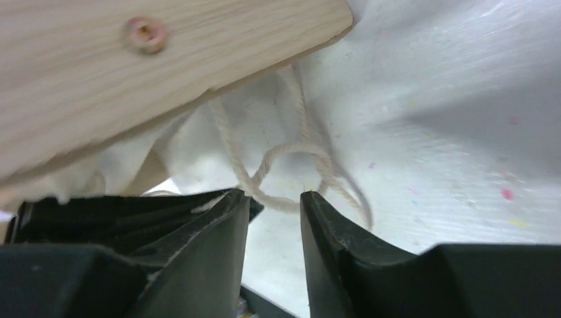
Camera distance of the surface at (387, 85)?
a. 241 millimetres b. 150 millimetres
b
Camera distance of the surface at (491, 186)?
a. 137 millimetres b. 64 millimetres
a
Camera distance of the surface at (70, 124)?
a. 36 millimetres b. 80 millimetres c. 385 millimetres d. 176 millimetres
b
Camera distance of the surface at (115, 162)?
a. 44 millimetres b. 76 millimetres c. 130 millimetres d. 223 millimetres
d
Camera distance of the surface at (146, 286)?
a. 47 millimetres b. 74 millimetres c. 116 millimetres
a
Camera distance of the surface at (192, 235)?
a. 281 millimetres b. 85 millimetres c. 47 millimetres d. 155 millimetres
b
